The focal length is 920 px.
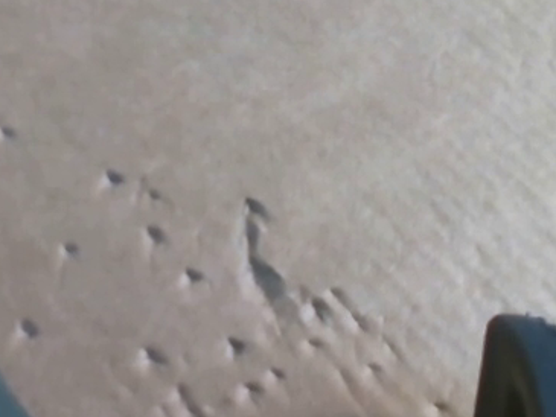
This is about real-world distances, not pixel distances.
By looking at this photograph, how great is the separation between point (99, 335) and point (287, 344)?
0.076 feet

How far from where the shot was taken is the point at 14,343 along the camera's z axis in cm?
10.8

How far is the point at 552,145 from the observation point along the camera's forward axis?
0.15 metres

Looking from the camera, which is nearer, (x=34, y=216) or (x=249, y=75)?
(x=34, y=216)

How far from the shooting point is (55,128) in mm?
127

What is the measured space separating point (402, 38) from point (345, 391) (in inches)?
2.62

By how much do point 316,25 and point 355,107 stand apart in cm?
1.8

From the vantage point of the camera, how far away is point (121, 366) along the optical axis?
0.358 ft

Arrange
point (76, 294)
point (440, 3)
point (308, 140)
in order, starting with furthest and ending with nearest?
1. point (440, 3)
2. point (308, 140)
3. point (76, 294)

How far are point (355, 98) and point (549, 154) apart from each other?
1.24 inches

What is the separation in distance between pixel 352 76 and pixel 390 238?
0.03 m

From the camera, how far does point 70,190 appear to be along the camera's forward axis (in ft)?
0.40

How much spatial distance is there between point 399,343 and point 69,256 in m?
0.04

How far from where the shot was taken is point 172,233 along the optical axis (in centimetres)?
12.1

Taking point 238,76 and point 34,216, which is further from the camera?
point 238,76

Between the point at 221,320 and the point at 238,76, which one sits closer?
the point at 221,320

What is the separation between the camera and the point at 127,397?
0.11m

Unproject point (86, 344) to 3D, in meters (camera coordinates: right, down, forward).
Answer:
(-0.023, 0.016, 0.110)

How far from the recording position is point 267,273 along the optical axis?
0.398ft

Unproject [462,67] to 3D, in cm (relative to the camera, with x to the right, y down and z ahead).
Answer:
(3.0, -2.3, 15.5)

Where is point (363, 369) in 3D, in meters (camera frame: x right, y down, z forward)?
(0.011, 0.020, 0.117)

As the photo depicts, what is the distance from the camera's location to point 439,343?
0.402ft

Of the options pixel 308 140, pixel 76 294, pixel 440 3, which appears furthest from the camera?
pixel 440 3
